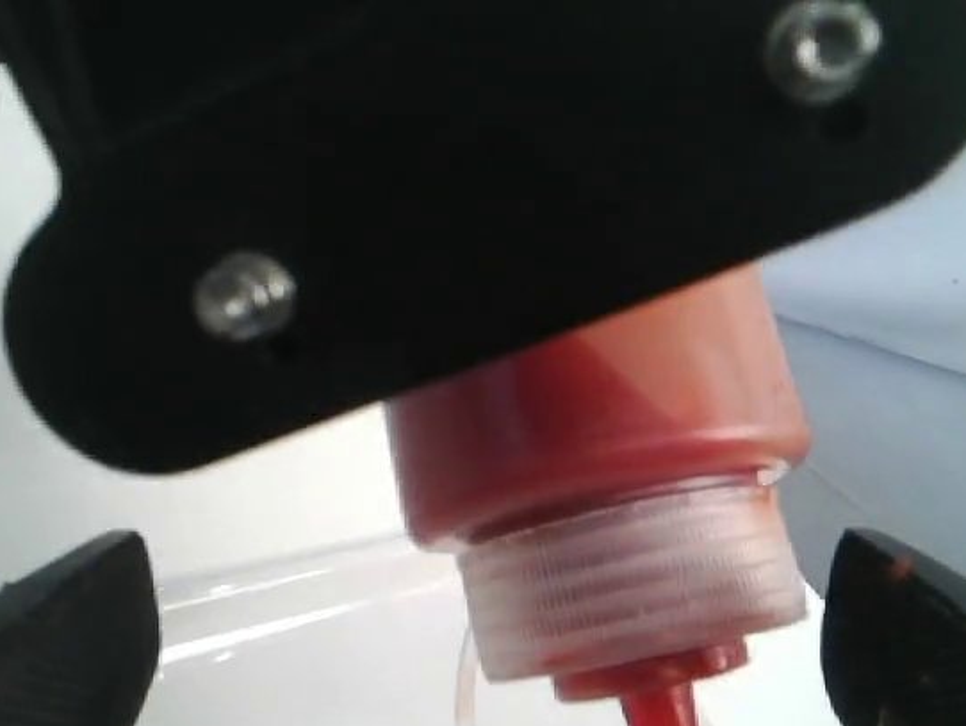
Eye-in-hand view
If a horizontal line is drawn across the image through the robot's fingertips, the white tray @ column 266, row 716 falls below it.
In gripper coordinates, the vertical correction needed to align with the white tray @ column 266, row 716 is 11.2 cm down.
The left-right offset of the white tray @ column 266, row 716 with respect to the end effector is 6.4 cm left.
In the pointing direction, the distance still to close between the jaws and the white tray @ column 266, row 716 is 11.7 cm.
